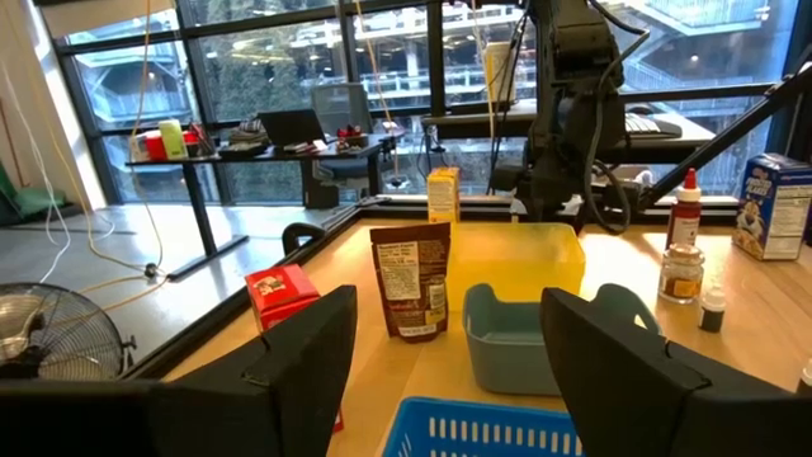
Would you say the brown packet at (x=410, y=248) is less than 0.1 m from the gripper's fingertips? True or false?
False
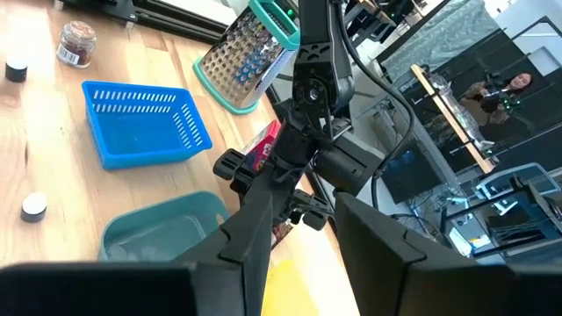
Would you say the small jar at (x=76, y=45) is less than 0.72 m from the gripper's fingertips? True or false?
True
